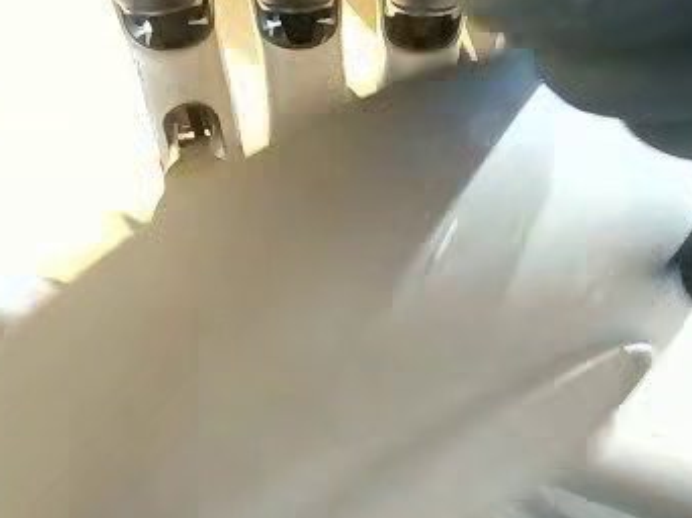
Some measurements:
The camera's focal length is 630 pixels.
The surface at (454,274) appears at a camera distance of 4 inches.
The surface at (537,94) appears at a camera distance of 4 inches.
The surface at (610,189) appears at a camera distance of 4 inches.
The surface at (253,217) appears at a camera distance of 4 inches.
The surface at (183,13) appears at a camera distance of 4 inches.
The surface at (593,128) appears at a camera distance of 4 inches.
